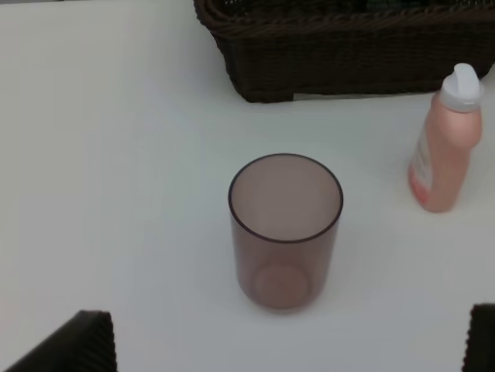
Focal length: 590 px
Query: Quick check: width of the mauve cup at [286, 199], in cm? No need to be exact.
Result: 6 centimetres
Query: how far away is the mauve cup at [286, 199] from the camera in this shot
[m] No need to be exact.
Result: 0.40 metres
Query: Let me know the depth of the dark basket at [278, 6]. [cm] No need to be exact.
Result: 64 centimetres
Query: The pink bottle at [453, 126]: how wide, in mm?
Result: 41 millimetres
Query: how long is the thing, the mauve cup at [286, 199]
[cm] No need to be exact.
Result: 11 centimetres
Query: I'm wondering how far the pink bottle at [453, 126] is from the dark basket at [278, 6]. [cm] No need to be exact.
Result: 30 centimetres
